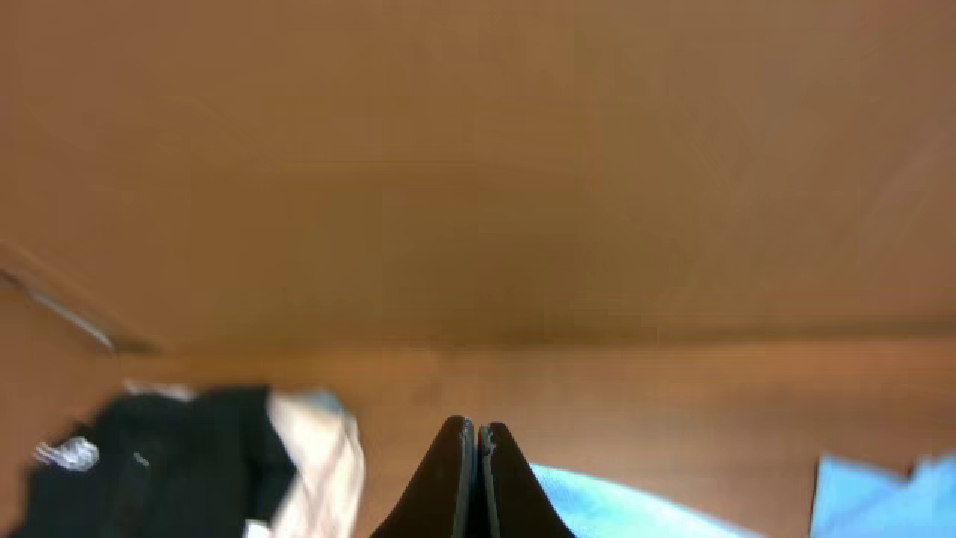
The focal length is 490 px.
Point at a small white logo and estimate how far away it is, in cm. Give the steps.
Position in the image: (75, 455)
Endpoints: (35, 454), (97, 454)
Span in pixels = 97 - 35 = 62 px
Real span: about 5.4 cm
Depth = focal length * real span / span in pixels = 490 * 5.4 / 62 = 42.7 cm
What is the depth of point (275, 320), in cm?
59.1
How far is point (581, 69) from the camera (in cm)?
31.3
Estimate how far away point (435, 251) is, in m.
0.472
